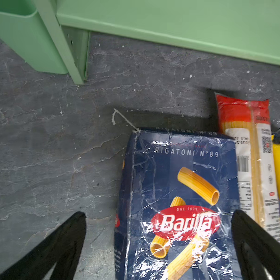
Input: Tell me the sideways distance I'd have to cover to line up with the box at pixel (177, 194).
Output: For the fingers to line up with the box at pixel (177, 194), the hand should shift 2.4 centimetres right.
Input: Tell me whether the jaws would still fall short of the box at pixel (177, 194) once pushed 10 centimetres along their axis.
Output: No.
